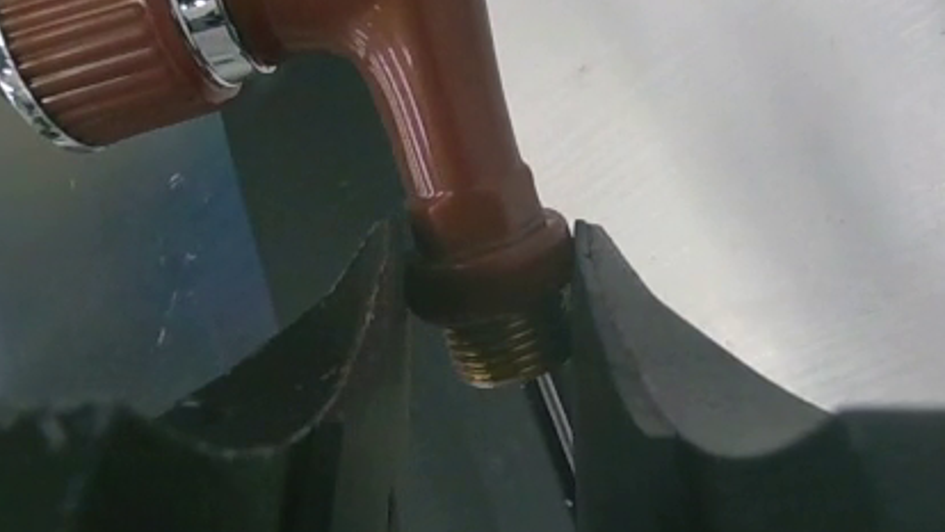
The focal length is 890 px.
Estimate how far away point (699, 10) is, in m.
0.343
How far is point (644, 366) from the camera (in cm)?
8.8
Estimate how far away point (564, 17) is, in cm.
37.9
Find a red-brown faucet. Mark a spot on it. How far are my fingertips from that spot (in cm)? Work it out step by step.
Where the fingertips would meet: at (496, 245), depth ≈ 14.9 cm
Red-brown faucet: at (128, 1), depth ≈ 11.7 cm
Ahead = object depth − fingertip depth = 11.7 − 14.9 = -3.2 cm
Right of the fingertips ≈ -4.8 cm
Down from the fingertips ≈ -3.6 cm
Distance = √(ahead² + right² + down²) = √((-3.2)² + (-4.8)² + (-3.6)²) = 6.8 cm
